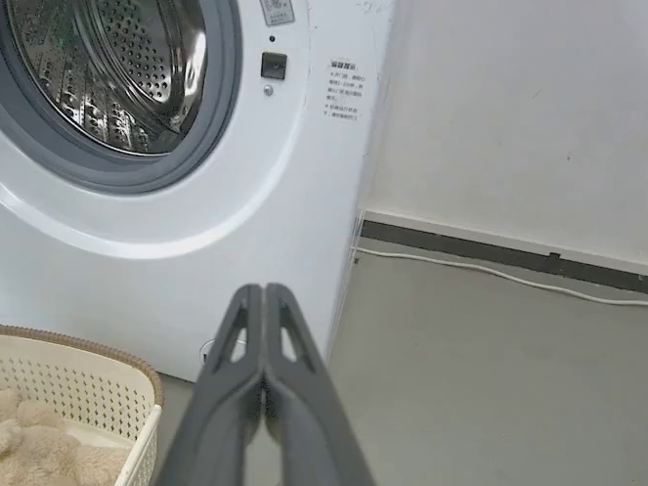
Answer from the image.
**Question:** For this photo, is the spot at pixel (x=482, y=106) or the spot at pixel (x=4, y=452) closer to the camera?
(a) the spot at pixel (x=4, y=452)
(b) the spot at pixel (x=482, y=106)
**Answer:** a

**Question:** For this photo, is the spot at pixel (x=431, y=406) or the spot at pixel (x=645, y=288) closer to the camera?
(a) the spot at pixel (x=645, y=288)
(b) the spot at pixel (x=431, y=406)
**Answer:** b

**Question:** I want to know how far the spot at pixel (x=519, y=165) is from the camera.
(a) 1621 mm
(b) 2724 mm
(c) 965 mm
(d) 574 mm
**Answer:** c

**Question:** How far from the camera would you say the spot at pixel (x=489, y=103) is?
(a) 917 mm
(b) 1758 mm
**Answer:** a

**Question:** Can you tell how far the spot at pixel (x=545, y=35) is from the camera?
(a) 848 mm
(b) 1425 mm
(c) 2393 mm
**Answer:** a

